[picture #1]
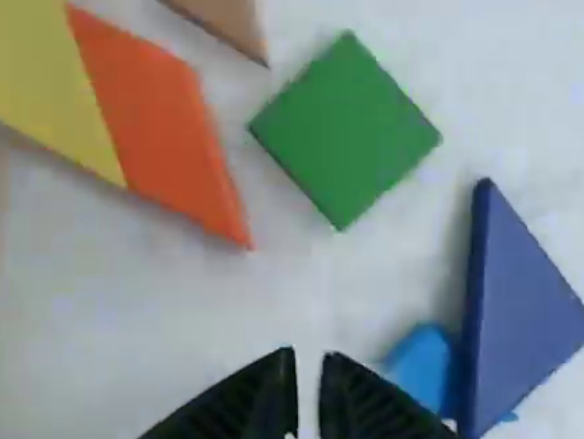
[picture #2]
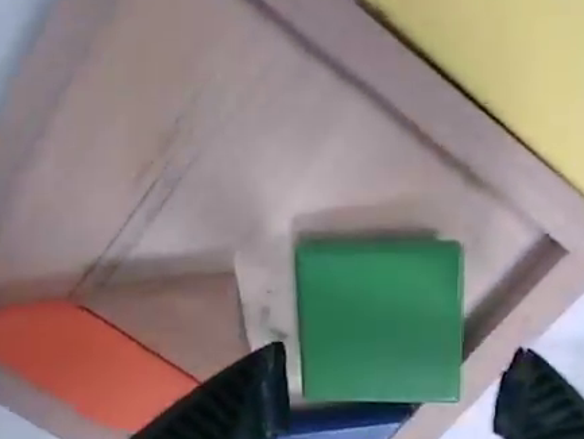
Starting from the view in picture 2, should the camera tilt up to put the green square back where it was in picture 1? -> no
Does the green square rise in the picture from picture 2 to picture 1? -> yes
